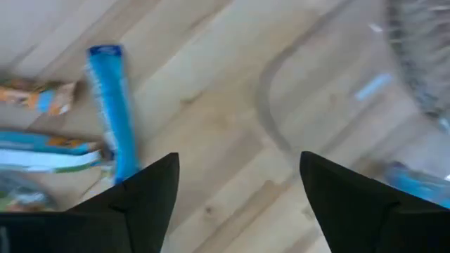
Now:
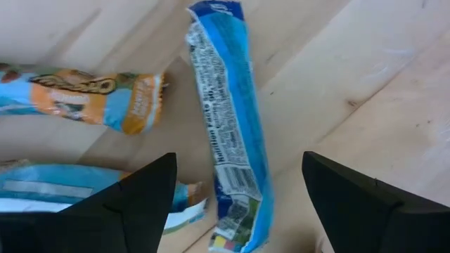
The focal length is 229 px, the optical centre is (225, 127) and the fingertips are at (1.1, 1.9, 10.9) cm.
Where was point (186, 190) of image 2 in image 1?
[88, 145]
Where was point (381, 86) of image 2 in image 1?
[200, 93]
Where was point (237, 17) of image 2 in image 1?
[114, 56]
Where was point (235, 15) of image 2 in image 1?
[115, 54]
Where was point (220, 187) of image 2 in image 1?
[110, 145]
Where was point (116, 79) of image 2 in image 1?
[46, 85]
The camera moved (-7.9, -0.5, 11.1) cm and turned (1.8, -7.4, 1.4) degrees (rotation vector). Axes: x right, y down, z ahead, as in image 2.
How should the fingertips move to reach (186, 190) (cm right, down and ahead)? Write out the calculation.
In image 1: (88, 145)
Lens distortion: small
Without the rotation = (88, 145) rotated by (-1.8, 7.4, -1.4) degrees = (126, 154)
Shift in x = 126 − 186 = -60 px
Pixels from centre = 126 − 225 = -99 px
Depth = (focal length × move right − pixels from centre × move ahead) ÷ shift = (229 × (-7.9) − (-99) × 11.1) ÷ (-60) = (-1809.1 − (-1098.9)) ÷ (-60) = -710.2 ÷ (-60) = 11.8 cm
Right of the camera = (x − centre x) × depth ÷ focal length = (186 − 225) × 11.8 ÷ 229 = -2.0 cm
Down from the camera = (y − centre y) × depth ÷ focal length = (190 − 127) × 11.8 ÷ 229 = 3.2 cm
From the fingertips = (right, down, depth) − fingertips = (-2.0, 3.2, 11.8) − (1.1, 1.9, 10.9) = (-3.1, 1.3, 0.9) cm
Between the fingers? maybe
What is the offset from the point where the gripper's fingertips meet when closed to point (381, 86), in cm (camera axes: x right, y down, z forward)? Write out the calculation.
In image 1: (200, 93)
Lens distortion: small
Without the rotation = (200, 93) rotated by (-1.8, 7.4, -1.4) degrees = (229, 101)
Shift in x = 229 − 381 = -152 px
Pixels from centre = 229 − 225 = 4 px
Depth = (focal length × move right − pixels from centre × move ahead) ÷ shift = (229 × (-7.9) − 4 × 11.1) ÷ (-152) = (-1809.1 − 44.4) ÷ (-152) = -1853.5 ÷ (-152) = 12.2 cm
Right of the camera = (x − centre x) × depth ÷ focal length = (381 − 225) × 12.2 ÷ 229 = 8.3 cm
Down from the camera = (y − centre y) × depth ÷ focal length = (86 − 127) × 12.2 ÷ 229 = -2.2 cm
From the fingertips = (right, down, depth) − fingertips = (8.3, -2.2, 12.2) − (1.1, 1.9, 10.9) = (7.2, -4.1, 1.3) cm
Between the fingers? no
